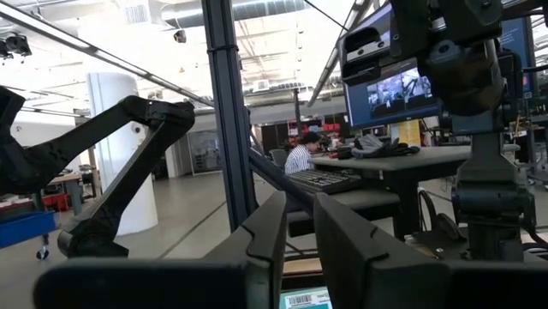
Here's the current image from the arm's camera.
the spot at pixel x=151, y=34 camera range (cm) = 338.3
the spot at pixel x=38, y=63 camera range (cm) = 408.8
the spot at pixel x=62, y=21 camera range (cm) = 323.1
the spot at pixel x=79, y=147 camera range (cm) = 41.9
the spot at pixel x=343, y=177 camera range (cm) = 88.6
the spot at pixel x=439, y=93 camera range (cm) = 26.9
